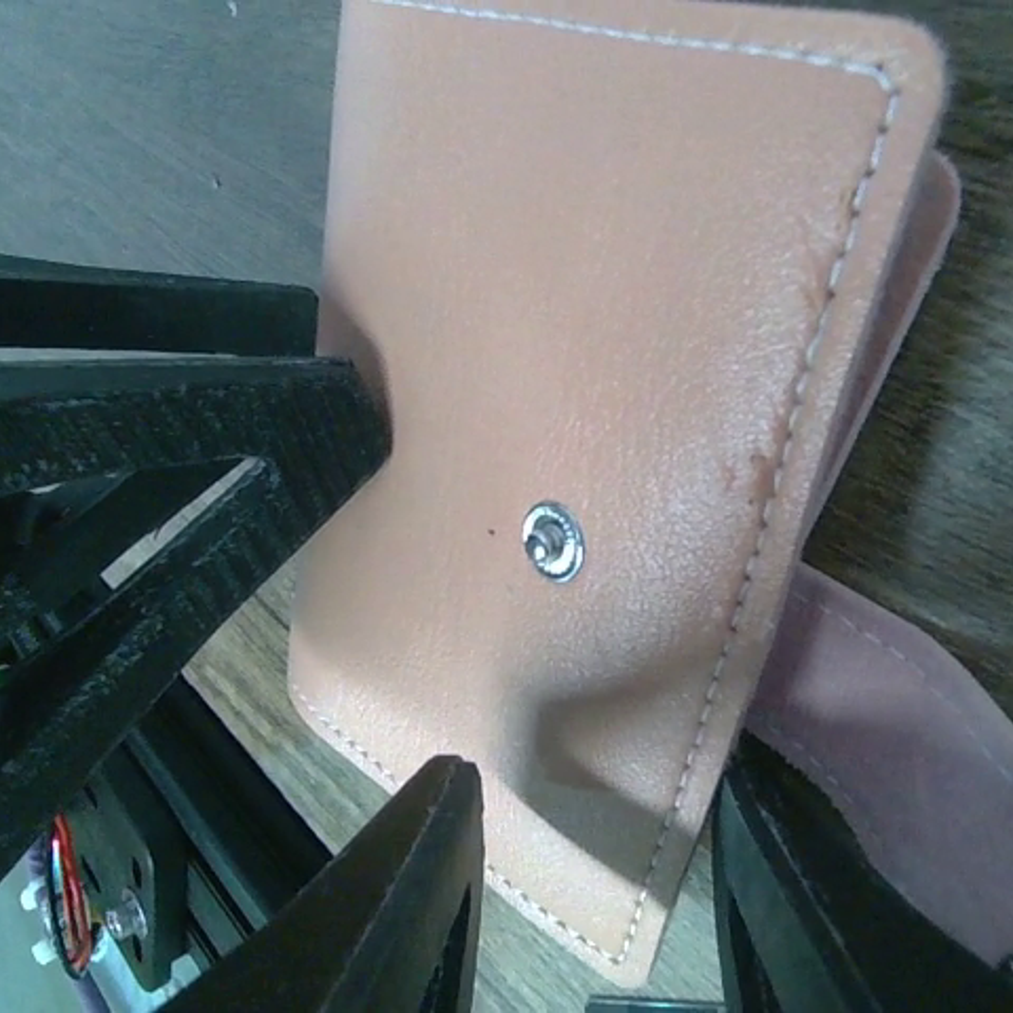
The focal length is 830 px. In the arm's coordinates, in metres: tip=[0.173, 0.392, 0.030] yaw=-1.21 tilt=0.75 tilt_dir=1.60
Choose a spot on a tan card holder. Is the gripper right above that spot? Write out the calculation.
Tan card holder: at (617, 243)
Spot straight below the gripper: (596, 803)
Gap right in the picture ≈ 0.006 m
Gap up in the picture ≈ 0.061 m
Picture right, in the arm's axes = (cos(yaw), sin(yaw)) = (cos(-1.21), sin(-1.21)) = (0.353, -0.936)
Picture up, in the arm's axes = (-sin(yaw), cos(yaw)) = (0.936, 0.353)
Move = gap right × picture right + gap up × picture up = 0.006 × (0.353, -0.936) + 0.061 × (0.936, 0.353) = (0.059, 0.016) m
Target = tip + move = (0.173, 0.392) + (0.059, 0.016) = (0.232, 0.408) m
Length of the move = √(0.059² + 0.016²) = 0.061 m
Lined up (within 0.02 m)? 0.061 ≥ 0.02, so no
